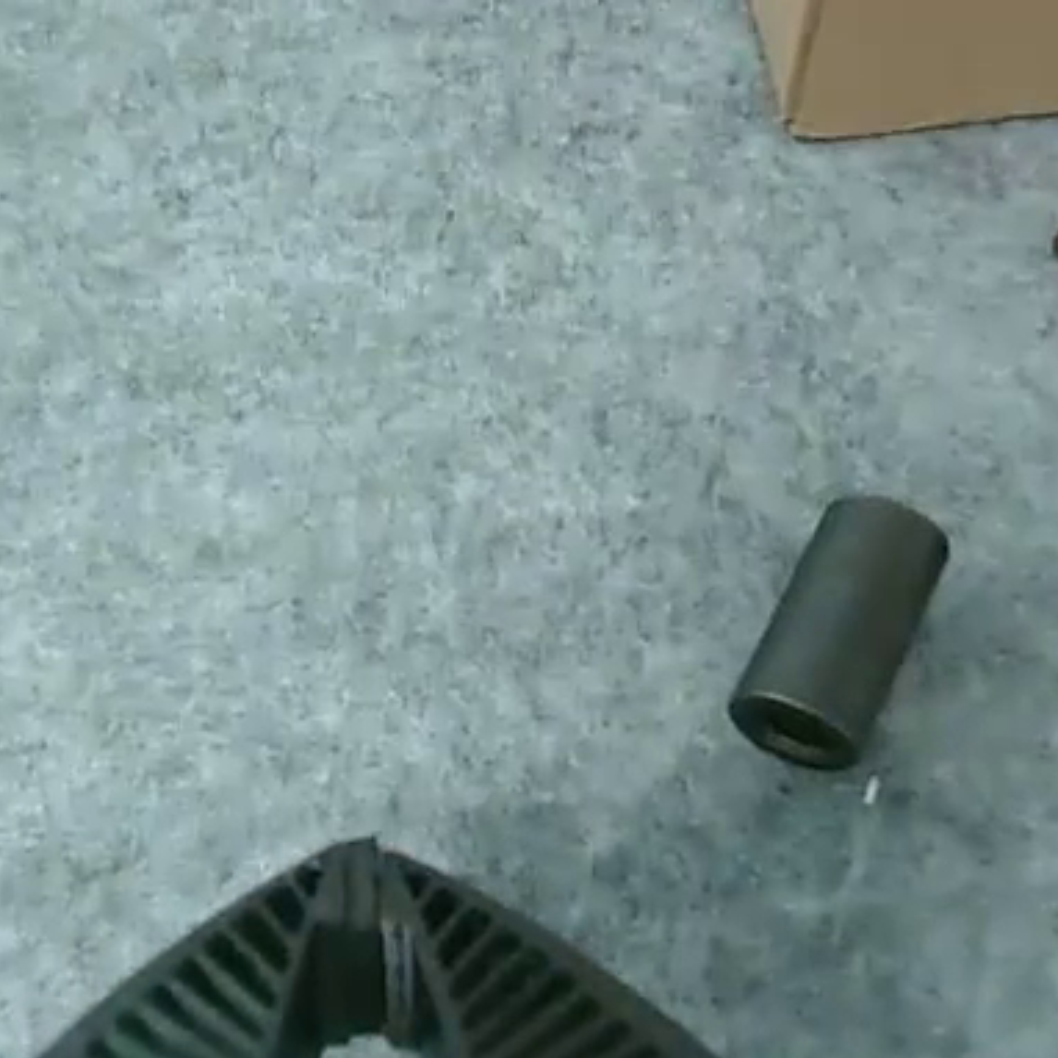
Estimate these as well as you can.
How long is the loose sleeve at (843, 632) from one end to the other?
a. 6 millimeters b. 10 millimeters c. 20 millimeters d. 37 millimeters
d.
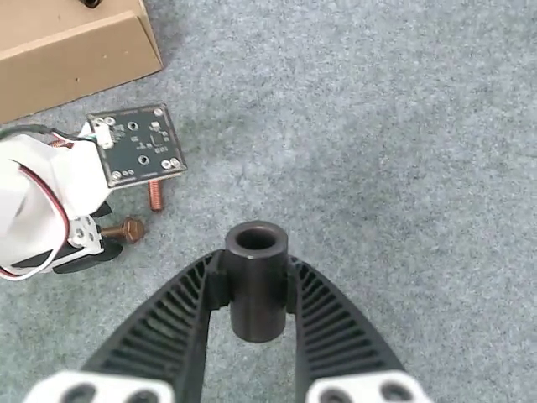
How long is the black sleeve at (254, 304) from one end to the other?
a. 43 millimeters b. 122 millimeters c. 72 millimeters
a.
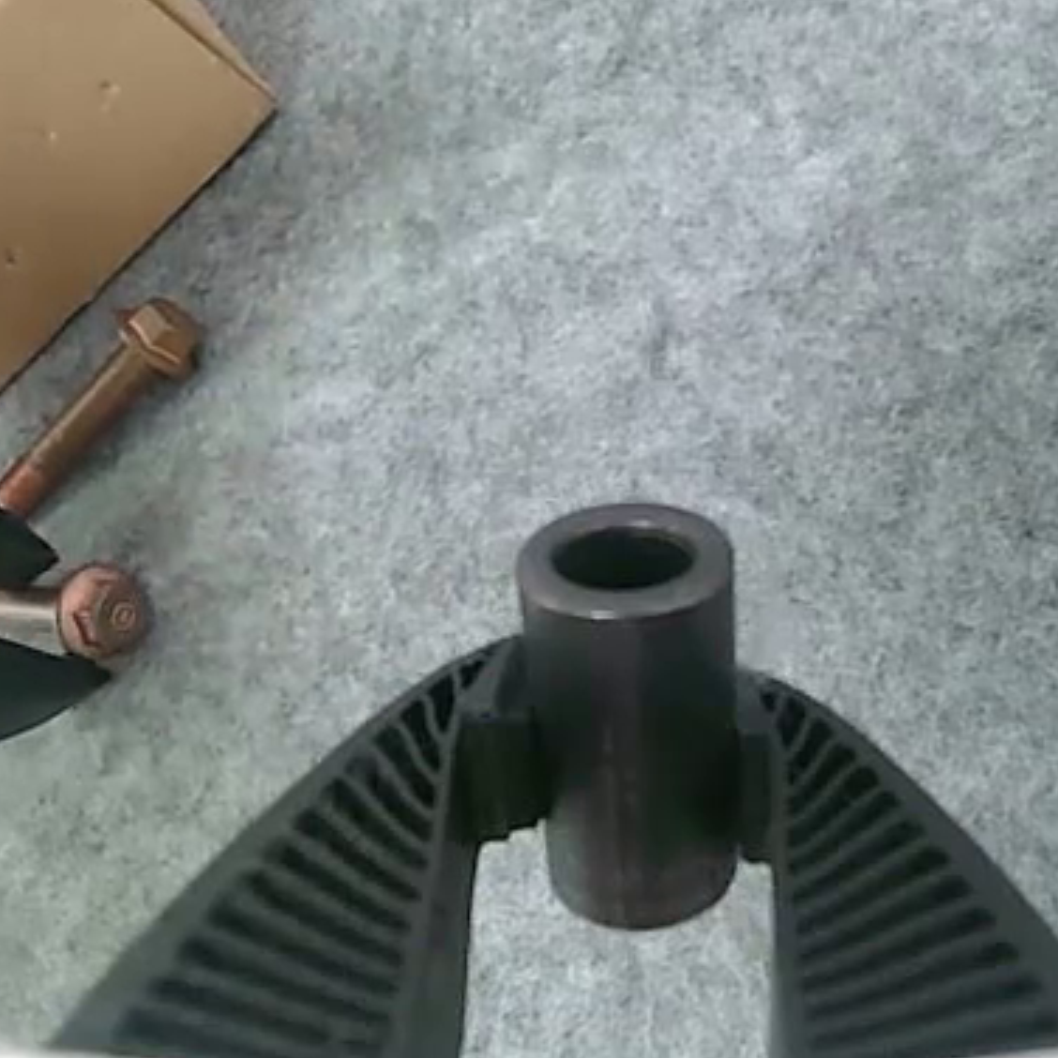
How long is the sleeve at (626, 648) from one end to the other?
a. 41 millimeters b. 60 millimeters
a.
